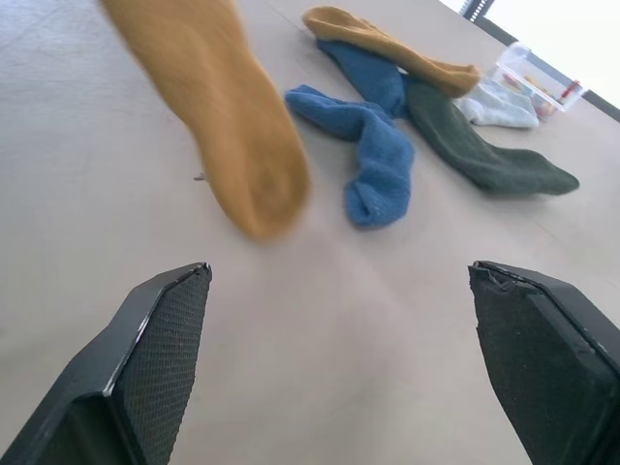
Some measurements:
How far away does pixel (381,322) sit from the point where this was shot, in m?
approx. 0.195 metres
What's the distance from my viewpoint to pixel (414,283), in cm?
approx. 22.1 centimetres
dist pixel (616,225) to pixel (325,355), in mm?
approx. 344 millimetres
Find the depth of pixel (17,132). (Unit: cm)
approx. 19.2 centimetres
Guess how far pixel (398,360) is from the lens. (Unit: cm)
approx. 18.3 centimetres
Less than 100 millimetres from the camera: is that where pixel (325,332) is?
no
